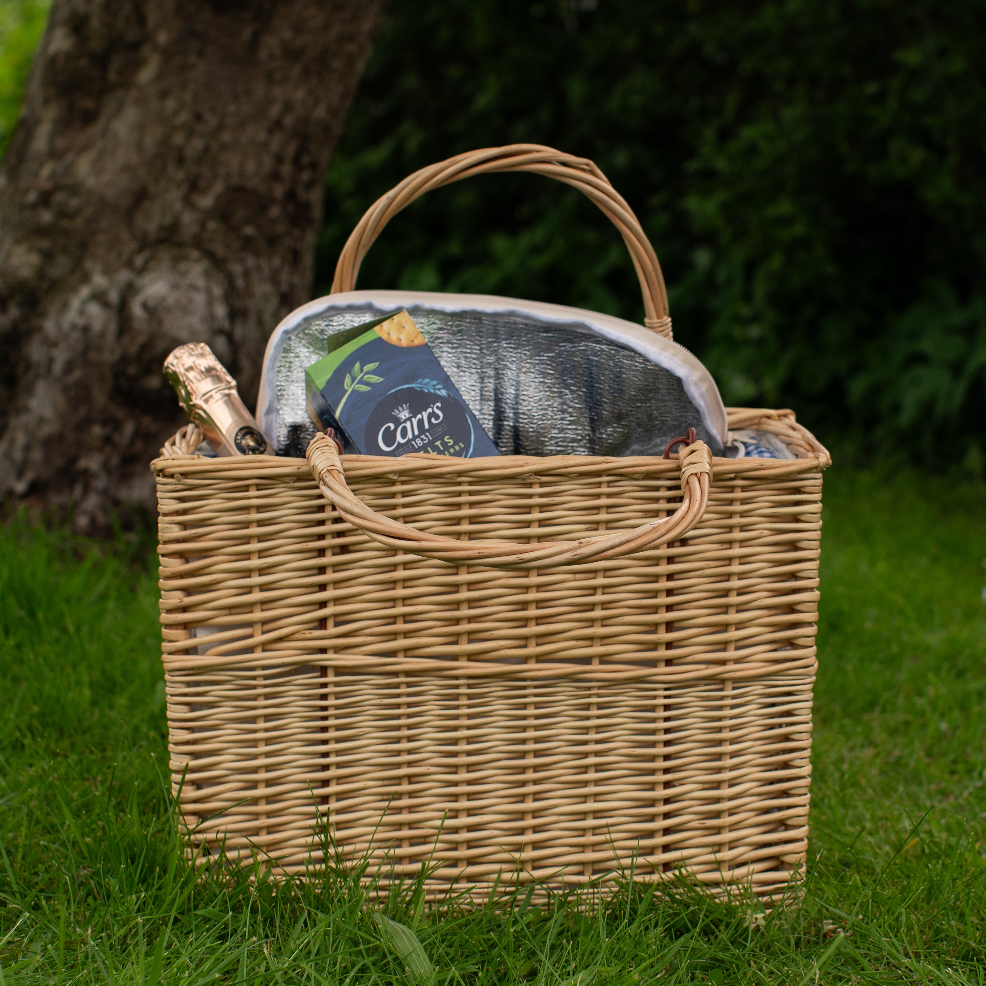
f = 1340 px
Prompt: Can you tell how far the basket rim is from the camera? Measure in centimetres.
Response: 83.9 centimetres

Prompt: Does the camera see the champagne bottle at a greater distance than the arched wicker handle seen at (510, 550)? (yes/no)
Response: yes

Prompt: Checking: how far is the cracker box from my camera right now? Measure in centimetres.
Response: 90.5 centimetres

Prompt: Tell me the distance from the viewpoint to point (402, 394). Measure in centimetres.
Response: 90.6 centimetres

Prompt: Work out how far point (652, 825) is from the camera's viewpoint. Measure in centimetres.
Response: 88.9 centimetres

